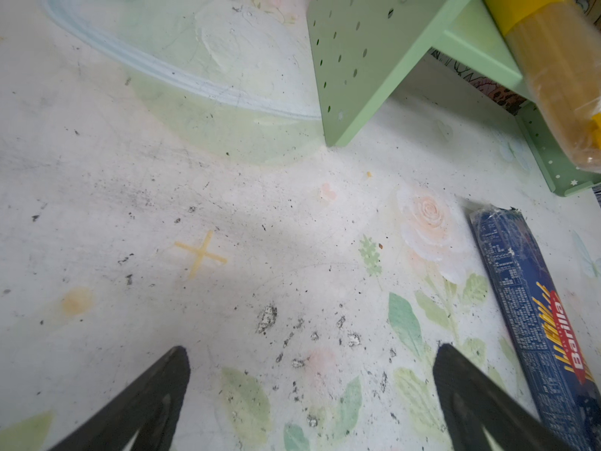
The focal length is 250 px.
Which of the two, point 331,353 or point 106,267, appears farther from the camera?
point 331,353

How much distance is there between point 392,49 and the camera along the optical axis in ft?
0.548

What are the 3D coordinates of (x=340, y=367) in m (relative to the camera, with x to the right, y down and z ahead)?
(0.029, 0.094, 0.182)

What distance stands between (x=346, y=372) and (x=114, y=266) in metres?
0.161

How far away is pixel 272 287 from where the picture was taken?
182mm

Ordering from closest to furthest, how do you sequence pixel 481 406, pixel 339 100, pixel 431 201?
pixel 481 406 → pixel 339 100 → pixel 431 201

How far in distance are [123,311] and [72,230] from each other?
0.051 m

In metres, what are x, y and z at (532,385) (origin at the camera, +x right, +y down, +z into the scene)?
(0.232, 0.149, 0.245)

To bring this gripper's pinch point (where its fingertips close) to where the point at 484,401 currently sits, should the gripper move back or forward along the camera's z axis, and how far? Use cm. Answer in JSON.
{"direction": "back", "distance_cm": 2.5}

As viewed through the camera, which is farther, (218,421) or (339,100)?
(339,100)

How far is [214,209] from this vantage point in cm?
18.3

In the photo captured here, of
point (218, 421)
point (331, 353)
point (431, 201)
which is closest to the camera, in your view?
point (218, 421)

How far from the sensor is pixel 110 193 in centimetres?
16.1

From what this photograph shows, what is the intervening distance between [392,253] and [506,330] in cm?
16.2

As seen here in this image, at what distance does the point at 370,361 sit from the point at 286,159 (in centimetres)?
16.8

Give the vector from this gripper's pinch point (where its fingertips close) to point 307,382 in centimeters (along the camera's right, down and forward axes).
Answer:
(0.1, 4.9, 7.4)

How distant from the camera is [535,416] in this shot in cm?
24.1

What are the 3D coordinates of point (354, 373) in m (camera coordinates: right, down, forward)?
(0.039, 0.100, 0.184)

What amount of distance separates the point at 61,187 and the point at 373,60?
21.9 centimetres

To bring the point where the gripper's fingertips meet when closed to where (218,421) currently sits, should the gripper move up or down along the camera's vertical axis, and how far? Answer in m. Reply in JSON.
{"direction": "down", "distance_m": 0.053}

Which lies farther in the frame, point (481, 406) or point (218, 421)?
point (218, 421)

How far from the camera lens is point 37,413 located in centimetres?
12.1

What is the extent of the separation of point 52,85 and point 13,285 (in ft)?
0.392

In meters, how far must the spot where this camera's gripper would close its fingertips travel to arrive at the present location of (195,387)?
0.088

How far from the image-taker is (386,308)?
0.701 feet

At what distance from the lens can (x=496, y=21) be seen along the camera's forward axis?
0.663 ft

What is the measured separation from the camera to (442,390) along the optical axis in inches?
3.62
